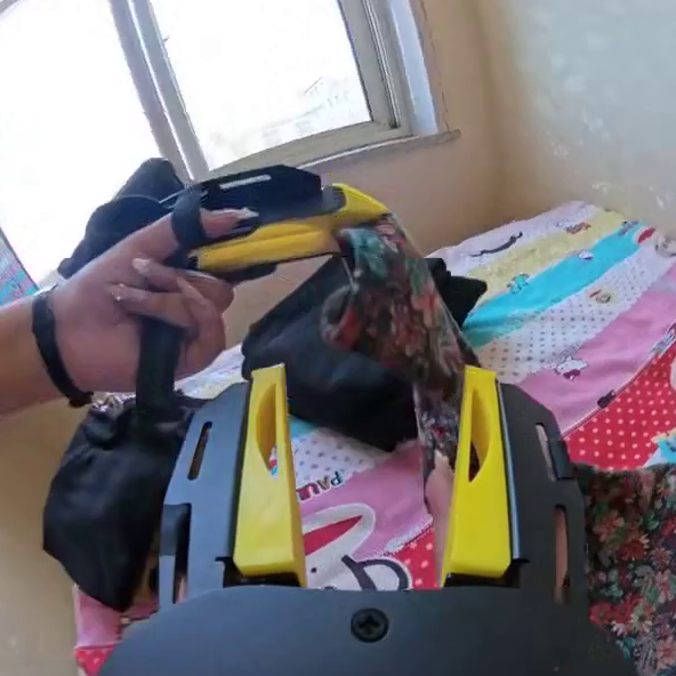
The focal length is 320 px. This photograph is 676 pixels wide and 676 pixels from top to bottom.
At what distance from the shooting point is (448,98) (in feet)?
2.927

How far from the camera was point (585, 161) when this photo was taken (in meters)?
0.722

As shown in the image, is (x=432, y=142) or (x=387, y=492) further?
(x=432, y=142)

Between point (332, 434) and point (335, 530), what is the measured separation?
140 millimetres

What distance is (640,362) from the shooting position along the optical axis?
0.345 metres

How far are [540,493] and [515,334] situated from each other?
48.8 centimetres

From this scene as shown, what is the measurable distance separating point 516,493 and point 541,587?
23 millimetres

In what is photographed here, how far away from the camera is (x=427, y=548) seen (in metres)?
0.272

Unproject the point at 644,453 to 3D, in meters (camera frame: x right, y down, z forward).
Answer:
(0.369, 0.129, 0.252)

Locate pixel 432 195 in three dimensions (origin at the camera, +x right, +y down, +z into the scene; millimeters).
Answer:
(324, -514, 1054)

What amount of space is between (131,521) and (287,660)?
394 mm

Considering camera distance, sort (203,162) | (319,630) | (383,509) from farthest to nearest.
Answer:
1. (203,162)
2. (383,509)
3. (319,630)

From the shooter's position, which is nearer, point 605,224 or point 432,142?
point 605,224

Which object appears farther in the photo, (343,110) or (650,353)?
(343,110)

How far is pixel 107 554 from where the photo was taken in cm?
26.6

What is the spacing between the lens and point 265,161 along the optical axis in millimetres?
1003

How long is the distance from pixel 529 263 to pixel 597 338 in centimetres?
26.2

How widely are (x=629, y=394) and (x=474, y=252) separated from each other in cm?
47.0

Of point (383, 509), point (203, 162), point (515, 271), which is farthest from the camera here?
point (203, 162)

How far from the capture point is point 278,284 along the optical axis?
103.1 cm

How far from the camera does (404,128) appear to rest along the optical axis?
1.043 metres

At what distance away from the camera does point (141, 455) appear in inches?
13.81

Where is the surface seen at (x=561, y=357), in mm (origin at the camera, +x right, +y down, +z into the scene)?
(339, 23, 411)
